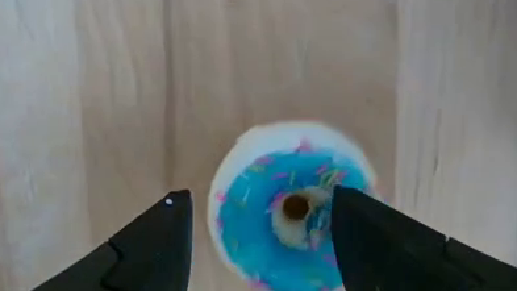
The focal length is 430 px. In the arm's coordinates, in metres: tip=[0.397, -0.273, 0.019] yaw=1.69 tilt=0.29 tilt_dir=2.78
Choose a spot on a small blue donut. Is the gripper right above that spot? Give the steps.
Small blue donut: pixel (292, 271)
Spot straight below the gripper: (256, 195)
Offset right in the picture ≈ 0.011 m
Offset up in the picture ≈ -0.021 m
Picture right, in the arm's axes = (cos(yaw), sin(yaw)) = (cos(1.69), sin(1.69)) = (-0.119, 0.993)
Picture up, in the arm's axes = (-sin(yaw), cos(yaw)) = (-0.993, -0.119)
Move = offset right × picture right + offset up × picture up = 0.011 × (-0.119, 0.993) + (-0.021) × (-0.993, -0.119) = (0.020, 0.013) m
New position = tip + move = (0.397, -0.273) + (0.020, 0.013) = (0.417, -0.260) m
Length of the move = √(0.020² + 0.013²) = 0.024 m
Lined up (within 0.02 m)? 0.024 ≥ 0.02, so no
